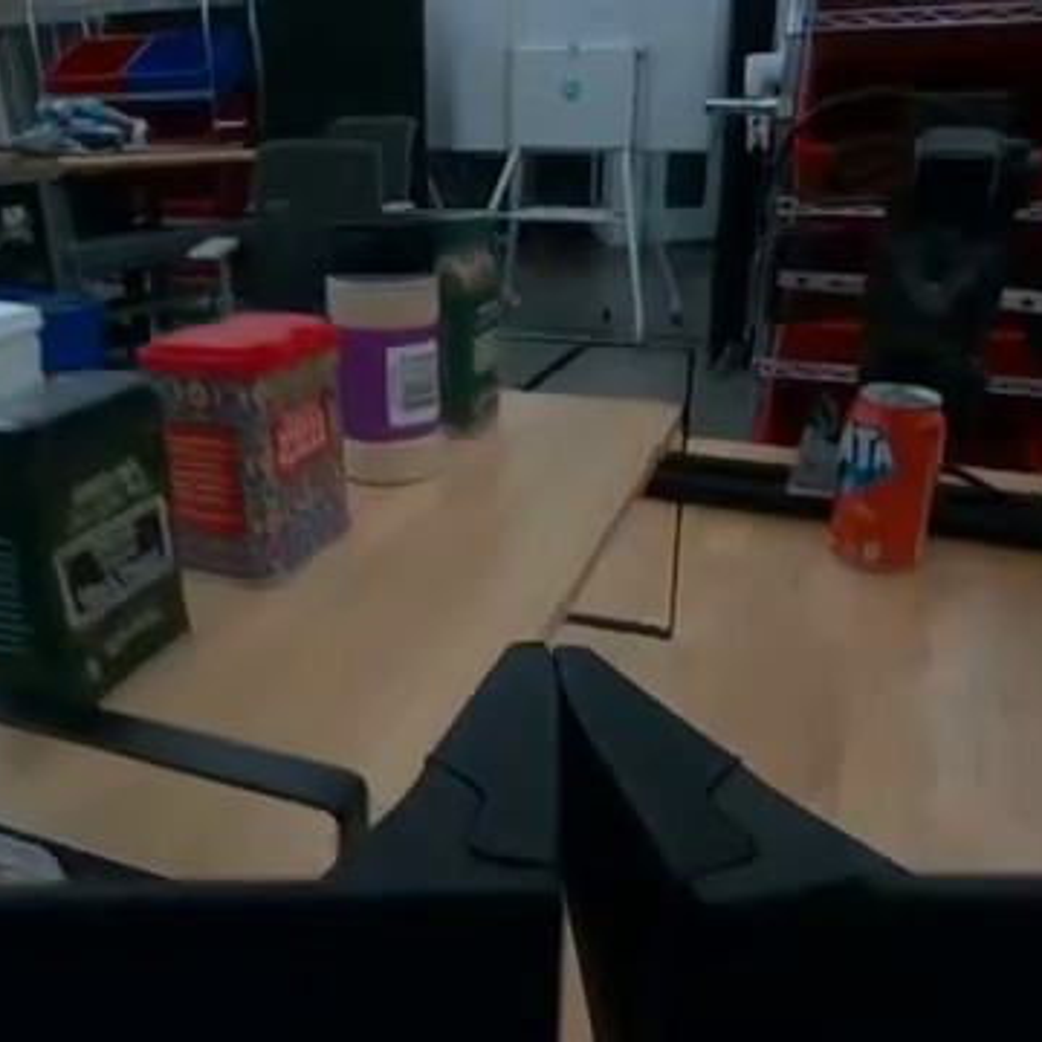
<question>What is the maximum extent of the red drink can at (890, 464)? [centimeters] Digits only.</question>
<answer>13.1</answer>
<question>How wide must the gripper open to fit around the red drink can at (890, 464)? [centimeters] Digits only.</question>
<answer>6.4</answer>
<question>Find the depth of the red drink can at (890, 464). [centimeters] Digits only.</question>
<answer>63.8</answer>
